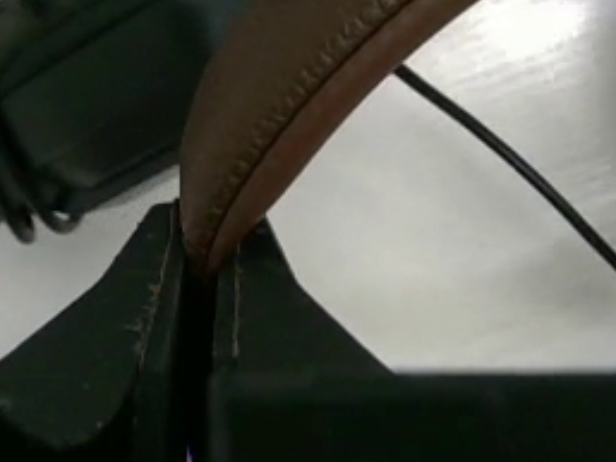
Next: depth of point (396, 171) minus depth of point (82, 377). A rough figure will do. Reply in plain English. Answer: 0.16 metres behind.
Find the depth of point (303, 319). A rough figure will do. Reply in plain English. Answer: Its depth is about 0.10 metres.
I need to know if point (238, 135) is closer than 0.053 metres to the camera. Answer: No
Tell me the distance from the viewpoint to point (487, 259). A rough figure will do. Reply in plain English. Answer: 0.25 metres, roughly.
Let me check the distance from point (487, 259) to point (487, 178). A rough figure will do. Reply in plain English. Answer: Straight line: 0.02 metres.
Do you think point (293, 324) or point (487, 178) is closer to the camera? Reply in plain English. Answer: Point (293, 324) is in front.
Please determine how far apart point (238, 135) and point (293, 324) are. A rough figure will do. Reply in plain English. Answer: About 0.03 metres, straight-line.
